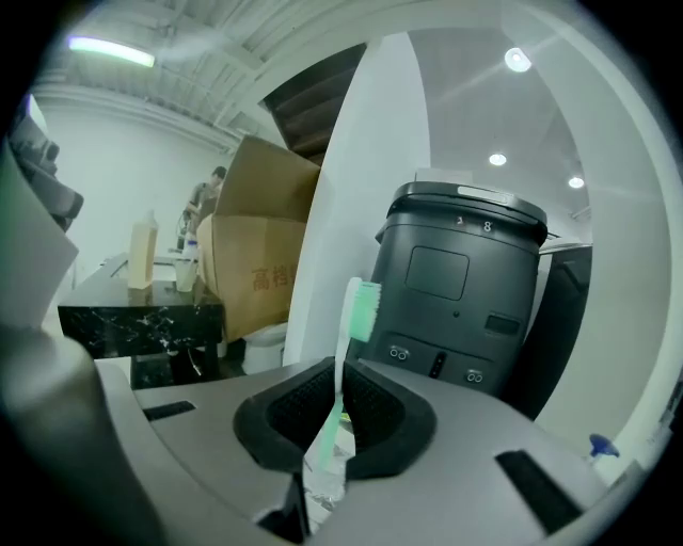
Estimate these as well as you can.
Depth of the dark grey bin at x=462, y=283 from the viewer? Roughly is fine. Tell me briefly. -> The dark grey bin at x=462, y=283 sits about 0.36 m away.
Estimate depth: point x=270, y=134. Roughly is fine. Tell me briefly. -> Estimated at 1.83 m.
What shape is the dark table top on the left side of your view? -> Rectangular with straight edges
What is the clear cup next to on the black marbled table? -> A bottle of pale liquid
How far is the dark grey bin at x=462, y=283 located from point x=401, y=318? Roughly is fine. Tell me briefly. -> They're about 0.19 m apart.
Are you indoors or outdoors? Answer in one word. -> Indoors
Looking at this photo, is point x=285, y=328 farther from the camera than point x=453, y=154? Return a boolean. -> False
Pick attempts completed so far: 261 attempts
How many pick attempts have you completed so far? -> I have completed 261 pick attempts so far.
